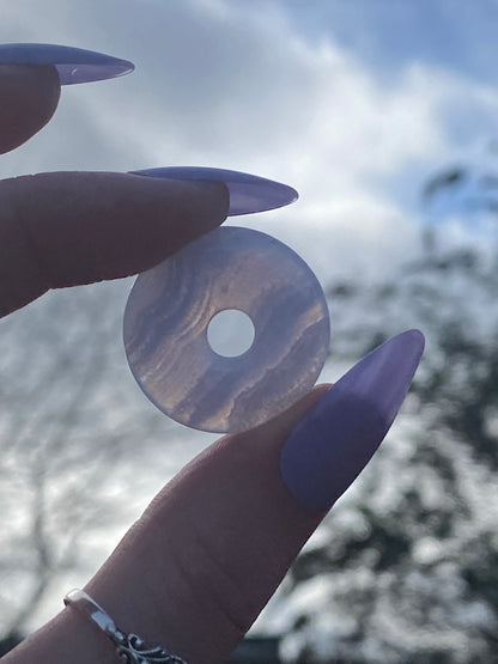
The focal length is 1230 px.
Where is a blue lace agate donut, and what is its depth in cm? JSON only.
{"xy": [188, 320], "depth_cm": 17.6}
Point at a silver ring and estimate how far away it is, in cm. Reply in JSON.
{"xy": [119, 637], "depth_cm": 17.3}
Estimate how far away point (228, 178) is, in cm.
17.6
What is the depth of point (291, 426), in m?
0.177
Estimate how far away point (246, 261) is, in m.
0.175
